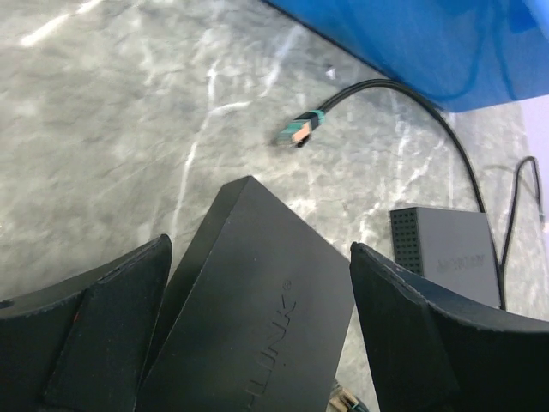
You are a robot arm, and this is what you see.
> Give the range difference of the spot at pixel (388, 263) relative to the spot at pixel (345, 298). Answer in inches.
-2.9
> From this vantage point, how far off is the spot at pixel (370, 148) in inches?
11.0
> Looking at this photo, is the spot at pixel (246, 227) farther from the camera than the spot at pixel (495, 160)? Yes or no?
No
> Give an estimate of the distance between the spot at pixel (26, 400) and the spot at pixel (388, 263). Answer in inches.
4.1
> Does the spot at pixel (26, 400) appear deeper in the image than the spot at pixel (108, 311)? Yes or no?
No
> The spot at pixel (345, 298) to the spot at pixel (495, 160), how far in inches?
17.5
